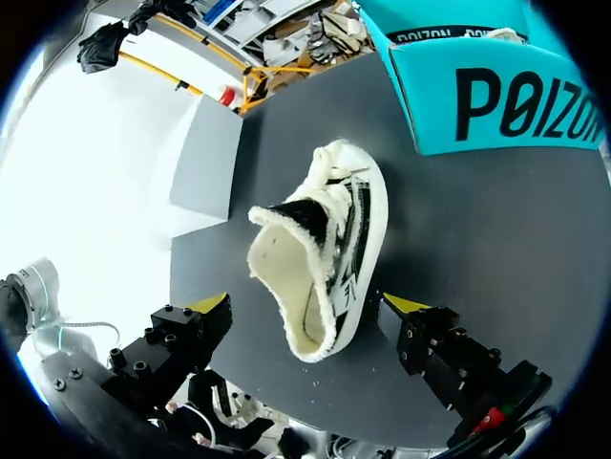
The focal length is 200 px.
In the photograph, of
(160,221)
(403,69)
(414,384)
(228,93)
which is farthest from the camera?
(228,93)

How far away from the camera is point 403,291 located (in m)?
0.197

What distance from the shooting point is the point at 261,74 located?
5.488 feet

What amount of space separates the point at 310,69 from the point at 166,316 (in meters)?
2.106

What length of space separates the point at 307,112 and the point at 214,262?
0.371 m

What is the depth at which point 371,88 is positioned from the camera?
0.870 feet

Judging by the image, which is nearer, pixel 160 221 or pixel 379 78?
pixel 379 78

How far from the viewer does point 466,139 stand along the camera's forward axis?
0.154m

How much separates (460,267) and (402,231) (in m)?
0.080

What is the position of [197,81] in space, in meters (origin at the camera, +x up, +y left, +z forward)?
(1.518, 1.145, 1.459)

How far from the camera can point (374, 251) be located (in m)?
0.210

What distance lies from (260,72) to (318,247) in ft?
7.598

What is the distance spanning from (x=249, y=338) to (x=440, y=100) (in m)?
0.426

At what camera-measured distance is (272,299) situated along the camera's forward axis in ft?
0.987

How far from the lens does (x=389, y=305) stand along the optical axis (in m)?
0.095

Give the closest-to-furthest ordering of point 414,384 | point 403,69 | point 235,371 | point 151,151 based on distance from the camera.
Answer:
point 403,69 < point 414,384 < point 235,371 < point 151,151

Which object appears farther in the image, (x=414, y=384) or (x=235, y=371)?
(x=235, y=371)

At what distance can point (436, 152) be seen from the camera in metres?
0.195

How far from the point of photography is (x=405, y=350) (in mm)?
72

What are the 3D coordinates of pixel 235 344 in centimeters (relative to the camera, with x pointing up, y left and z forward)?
(-23.3, 14.3, 33.5)

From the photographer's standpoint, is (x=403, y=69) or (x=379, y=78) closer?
(x=403, y=69)

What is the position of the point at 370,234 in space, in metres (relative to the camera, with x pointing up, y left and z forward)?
(-0.007, -0.066, 0.201)

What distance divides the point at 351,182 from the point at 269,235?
0.098m
